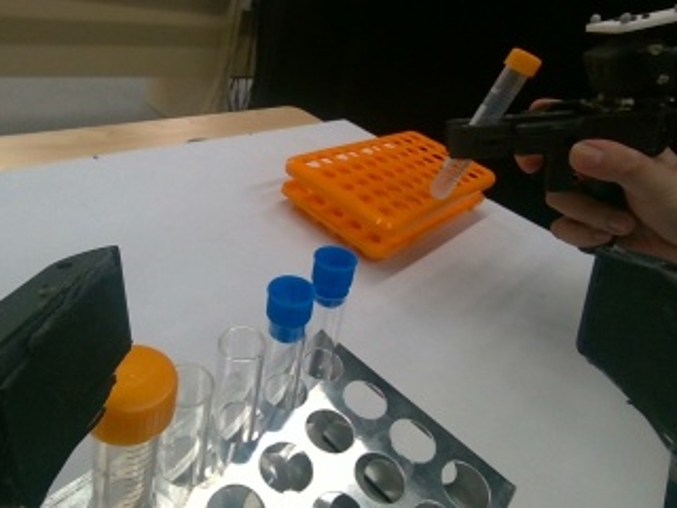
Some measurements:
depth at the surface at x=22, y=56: 129 centimeters.
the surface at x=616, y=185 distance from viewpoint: 33 centimeters.
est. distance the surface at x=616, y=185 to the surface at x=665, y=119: 5 centimeters.
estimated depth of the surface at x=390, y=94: 132 centimeters.
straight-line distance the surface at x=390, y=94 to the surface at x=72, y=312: 135 centimeters.
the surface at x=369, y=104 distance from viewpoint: 138 centimeters.
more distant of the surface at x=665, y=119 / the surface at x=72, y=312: The surface at x=665, y=119.
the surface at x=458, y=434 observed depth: 29 centimeters.
